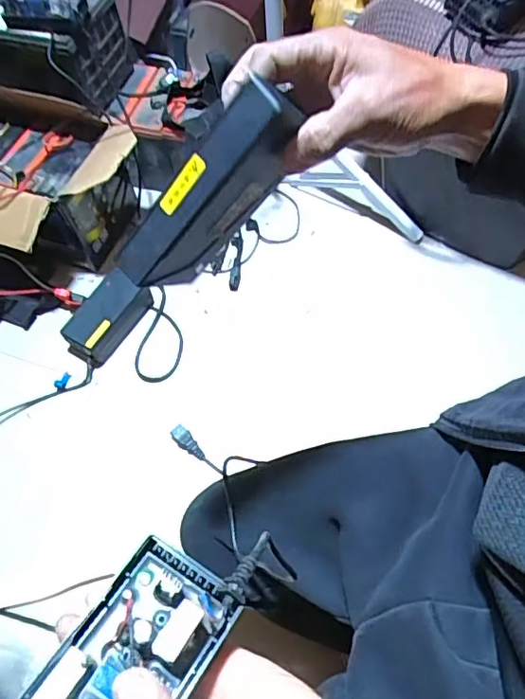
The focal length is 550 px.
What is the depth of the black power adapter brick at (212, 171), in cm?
36.2
